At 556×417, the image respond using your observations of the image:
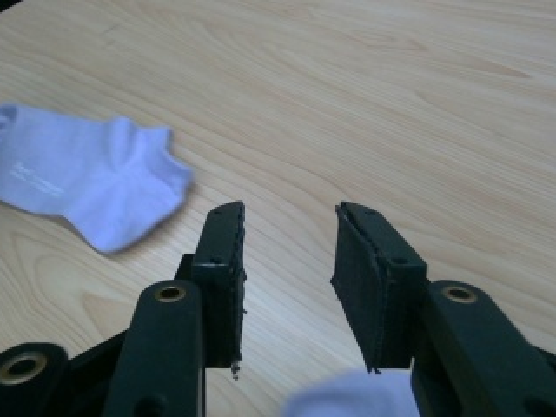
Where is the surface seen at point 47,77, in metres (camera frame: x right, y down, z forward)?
(-0.199, -0.113, 0.314)

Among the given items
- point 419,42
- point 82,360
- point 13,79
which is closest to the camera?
point 82,360

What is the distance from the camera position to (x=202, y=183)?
23.1 cm

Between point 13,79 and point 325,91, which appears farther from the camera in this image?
point 13,79

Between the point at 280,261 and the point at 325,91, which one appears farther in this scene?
the point at 325,91

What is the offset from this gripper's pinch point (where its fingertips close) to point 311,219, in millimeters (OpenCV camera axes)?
(16, 0, 98)

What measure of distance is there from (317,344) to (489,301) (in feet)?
0.374

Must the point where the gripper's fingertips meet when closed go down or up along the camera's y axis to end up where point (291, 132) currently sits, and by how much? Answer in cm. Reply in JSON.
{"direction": "up", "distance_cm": 5.6}

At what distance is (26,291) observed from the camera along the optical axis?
198mm

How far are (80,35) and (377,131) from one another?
0.296 m

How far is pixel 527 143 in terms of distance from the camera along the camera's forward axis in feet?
0.751

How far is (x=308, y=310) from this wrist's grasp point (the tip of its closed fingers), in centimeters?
8.1

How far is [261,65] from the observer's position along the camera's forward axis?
29.6 centimetres

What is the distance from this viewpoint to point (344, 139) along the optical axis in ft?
0.796

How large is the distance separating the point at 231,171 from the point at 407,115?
12.0 centimetres

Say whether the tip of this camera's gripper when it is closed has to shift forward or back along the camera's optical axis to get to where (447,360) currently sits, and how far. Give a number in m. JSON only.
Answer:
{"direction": "back", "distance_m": 0.051}

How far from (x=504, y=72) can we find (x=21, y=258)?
33.3 cm

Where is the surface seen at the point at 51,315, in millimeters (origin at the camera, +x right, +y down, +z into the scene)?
(-118, 56, 189)

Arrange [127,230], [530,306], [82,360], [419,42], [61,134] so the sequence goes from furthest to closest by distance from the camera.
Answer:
[419,42] → [61,134] → [127,230] → [530,306] → [82,360]

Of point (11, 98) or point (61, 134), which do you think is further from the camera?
point (11, 98)

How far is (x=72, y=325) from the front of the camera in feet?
0.608

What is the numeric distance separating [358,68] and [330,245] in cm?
15.1

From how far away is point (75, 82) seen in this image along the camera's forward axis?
305 millimetres

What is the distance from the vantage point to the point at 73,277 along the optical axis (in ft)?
0.660

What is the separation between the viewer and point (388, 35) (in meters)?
0.304

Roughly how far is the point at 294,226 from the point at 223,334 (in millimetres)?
135

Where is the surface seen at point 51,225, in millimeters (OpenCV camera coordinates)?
(-139, 10, 223)
